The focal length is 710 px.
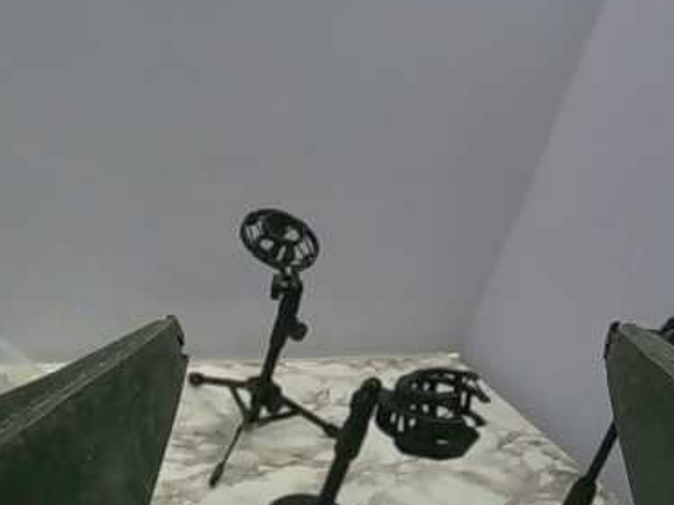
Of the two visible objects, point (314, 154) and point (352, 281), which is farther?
point (352, 281)

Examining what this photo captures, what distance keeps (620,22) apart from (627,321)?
458mm

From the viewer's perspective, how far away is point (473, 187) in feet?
3.616

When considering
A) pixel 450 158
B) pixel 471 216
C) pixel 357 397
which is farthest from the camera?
pixel 471 216

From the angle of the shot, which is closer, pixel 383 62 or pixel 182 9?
pixel 182 9

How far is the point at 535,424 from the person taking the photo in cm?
112.0

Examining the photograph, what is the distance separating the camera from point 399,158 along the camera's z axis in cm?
100.4

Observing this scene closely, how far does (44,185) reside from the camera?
77.9cm

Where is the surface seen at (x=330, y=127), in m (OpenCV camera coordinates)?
(-0.006, -0.161, 0.925)

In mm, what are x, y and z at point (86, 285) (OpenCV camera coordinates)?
(-284, 37, 850)

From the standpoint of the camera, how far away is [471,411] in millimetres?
629

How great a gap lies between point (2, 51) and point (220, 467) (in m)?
0.459

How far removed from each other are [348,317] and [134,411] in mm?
959

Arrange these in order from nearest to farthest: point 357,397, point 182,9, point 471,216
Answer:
point 357,397, point 182,9, point 471,216

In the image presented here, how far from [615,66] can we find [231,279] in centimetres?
65.6

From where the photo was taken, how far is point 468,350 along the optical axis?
1.254 metres

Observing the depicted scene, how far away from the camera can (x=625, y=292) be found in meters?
1.008

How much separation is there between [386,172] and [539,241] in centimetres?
31.5

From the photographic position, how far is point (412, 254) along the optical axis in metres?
1.097

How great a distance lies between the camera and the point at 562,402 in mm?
1085

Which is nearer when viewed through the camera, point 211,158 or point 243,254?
point 211,158

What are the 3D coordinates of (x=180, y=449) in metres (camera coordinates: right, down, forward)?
(-0.166, 0.211, 0.784)
